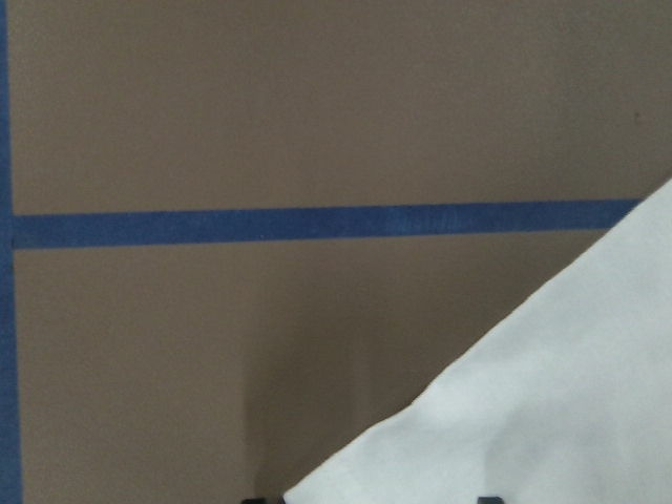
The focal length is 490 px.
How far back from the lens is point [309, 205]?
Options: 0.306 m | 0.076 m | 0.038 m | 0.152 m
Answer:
0.152 m
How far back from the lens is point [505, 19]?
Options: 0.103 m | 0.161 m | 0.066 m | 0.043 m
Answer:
0.161 m
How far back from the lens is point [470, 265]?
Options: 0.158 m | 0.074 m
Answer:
0.158 m
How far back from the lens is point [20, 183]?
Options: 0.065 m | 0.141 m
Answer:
0.141 m
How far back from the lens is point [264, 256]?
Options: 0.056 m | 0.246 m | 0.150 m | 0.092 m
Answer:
0.150 m
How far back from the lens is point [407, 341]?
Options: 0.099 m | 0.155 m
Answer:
0.155 m
